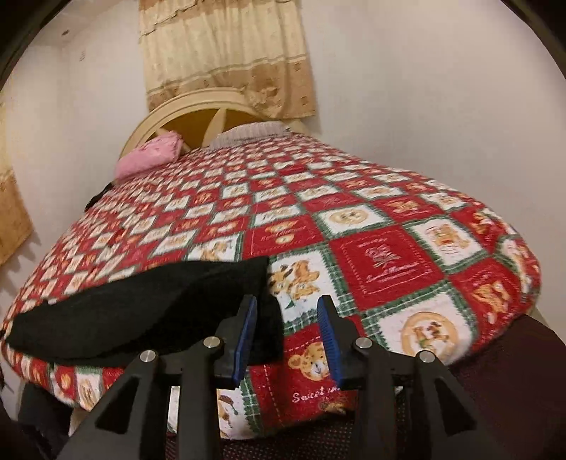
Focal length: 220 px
(1) Please tell me the depth of the pink pillow at 148,157 as seen from the camera. Report lengths in cm.
Solution: Somewhere near 120.6 centimeters.
(2) Please tell me the depth of point 347,112 as seen from the camera. Report lengths in cm.
Solution: Somewhere near 162.9 centimeters.
(3) Please tell me the depth of point 249,168 as seen from the camera. Report lengths in cm.
Solution: Somewhere near 69.8 centimeters.
(4) Please tell me the depth of point 350,89 as seen from the camera. Report lengths in cm.
Solution: Somewhere near 152.1 centimeters.
(5) Please tell me the depth of point 406,322 as seen from the camera. Report lengths in cm.
Solution: Somewhere near 14.7 centimeters.
(6) Please tell me the depth of point 269,385 as seen from the camera. Report lengths in cm.
Solution: Somewhere near 13.1 centimeters.
(7) Not the pixel distance, the real one: how far is point 152,358 from point 406,322, in cm?
Solution: It comes to 16.9 centimeters.
(8) Please report the distance between the lens and point 152,358. Report lengths in cm.
Solution: Maybe 6.2 centimeters.
